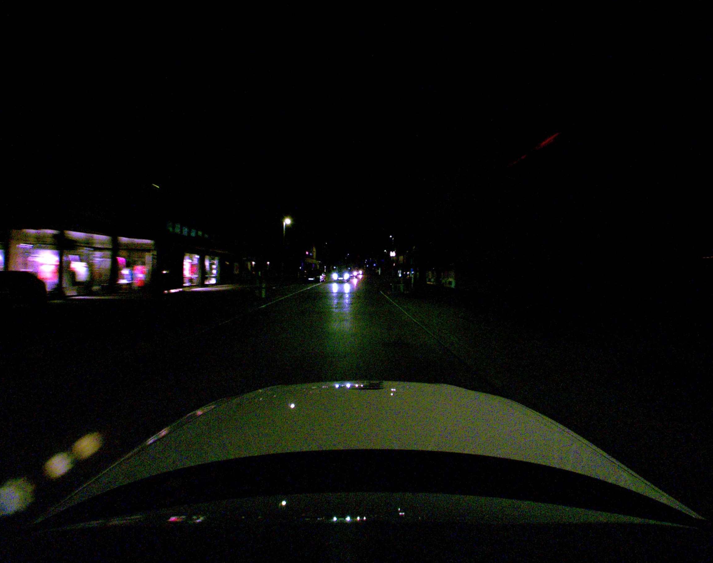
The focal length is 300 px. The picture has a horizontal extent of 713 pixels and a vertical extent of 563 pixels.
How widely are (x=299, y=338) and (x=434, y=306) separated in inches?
267

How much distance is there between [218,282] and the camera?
24747 mm

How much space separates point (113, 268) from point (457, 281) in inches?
831

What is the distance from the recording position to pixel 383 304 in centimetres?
1339

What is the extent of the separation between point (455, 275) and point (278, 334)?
54.8 ft

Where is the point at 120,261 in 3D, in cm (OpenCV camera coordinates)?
(-1364, -116, 1729)

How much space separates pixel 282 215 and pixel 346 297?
30974mm

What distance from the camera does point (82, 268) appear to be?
1765 centimetres

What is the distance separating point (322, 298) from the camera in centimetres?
1599

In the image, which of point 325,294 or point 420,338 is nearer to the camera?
point 420,338

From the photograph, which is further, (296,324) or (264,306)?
(264,306)

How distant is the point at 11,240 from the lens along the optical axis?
1407 centimetres

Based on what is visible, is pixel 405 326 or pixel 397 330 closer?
pixel 397 330

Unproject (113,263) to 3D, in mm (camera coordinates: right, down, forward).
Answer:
(-13658, -994, 16868)

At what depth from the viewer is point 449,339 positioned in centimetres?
655

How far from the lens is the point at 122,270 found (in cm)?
1705

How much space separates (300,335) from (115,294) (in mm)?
15243

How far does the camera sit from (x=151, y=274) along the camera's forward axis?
56.8 ft

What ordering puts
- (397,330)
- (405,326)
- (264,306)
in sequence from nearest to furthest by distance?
(397,330)
(405,326)
(264,306)

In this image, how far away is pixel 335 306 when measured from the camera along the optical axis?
12.7 metres

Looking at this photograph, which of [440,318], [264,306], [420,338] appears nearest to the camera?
[420,338]

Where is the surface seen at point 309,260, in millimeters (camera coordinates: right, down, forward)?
(-7605, -3456, 48554)

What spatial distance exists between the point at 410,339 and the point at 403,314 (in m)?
3.67
